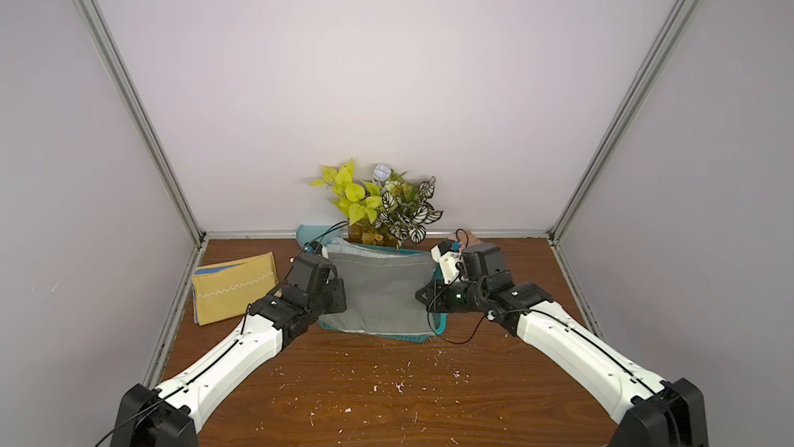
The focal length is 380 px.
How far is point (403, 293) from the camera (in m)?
0.831
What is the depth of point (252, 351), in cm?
52.3
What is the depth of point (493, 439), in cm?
83.5
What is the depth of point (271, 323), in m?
0.569
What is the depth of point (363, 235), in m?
1.088
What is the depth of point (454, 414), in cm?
86.9
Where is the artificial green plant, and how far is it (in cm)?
(389, 209), 94.2 cm
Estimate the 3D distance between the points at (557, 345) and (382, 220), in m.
0.522
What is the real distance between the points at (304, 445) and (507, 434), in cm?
45.2
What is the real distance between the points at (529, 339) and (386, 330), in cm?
32.2
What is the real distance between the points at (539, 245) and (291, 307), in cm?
93.2
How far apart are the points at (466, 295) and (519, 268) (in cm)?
56.5
